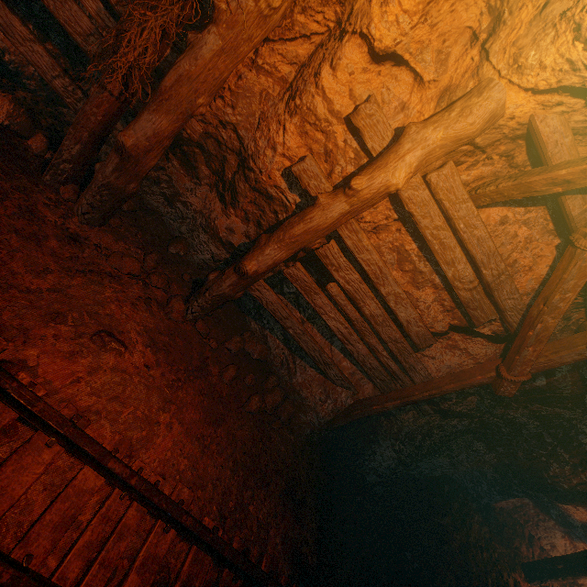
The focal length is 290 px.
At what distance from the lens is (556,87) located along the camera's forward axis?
191 cm

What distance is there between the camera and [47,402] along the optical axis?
223 cm

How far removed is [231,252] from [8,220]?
7.37 feet

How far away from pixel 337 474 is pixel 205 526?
113 inches

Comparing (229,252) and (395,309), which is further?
(229,252)

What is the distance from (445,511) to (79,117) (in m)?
7.79

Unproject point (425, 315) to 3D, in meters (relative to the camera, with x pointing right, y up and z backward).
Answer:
(1.66, -0.28, -3.71)

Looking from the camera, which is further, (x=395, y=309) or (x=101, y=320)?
(x=395, y=309)

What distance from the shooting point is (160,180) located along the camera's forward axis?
12.8 ft

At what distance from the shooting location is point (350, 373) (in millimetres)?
4301

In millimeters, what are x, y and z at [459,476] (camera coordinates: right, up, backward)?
(3476, -3821, -6129)

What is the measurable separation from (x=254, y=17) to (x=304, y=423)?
457 centimetres

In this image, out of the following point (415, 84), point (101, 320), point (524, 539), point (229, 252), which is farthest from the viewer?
point (524, 539)

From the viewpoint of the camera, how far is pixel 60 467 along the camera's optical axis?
2.18 metres

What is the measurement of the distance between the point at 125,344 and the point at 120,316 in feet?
1.02

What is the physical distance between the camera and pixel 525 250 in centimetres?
302

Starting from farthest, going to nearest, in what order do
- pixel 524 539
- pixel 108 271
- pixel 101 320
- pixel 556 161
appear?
pixel 524 539 > pixel 108 271 > pixel 101 320 > pixel 556 161

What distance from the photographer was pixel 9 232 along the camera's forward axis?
2633 mm

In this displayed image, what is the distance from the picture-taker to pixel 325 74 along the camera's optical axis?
2.45 metres

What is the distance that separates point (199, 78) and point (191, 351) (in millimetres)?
2756

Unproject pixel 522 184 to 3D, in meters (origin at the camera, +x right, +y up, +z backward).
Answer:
(1.86, 0.89, -2.39)

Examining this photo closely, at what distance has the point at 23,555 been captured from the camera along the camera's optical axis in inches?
71.5

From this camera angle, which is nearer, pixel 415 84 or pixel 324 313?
pixel 415 84
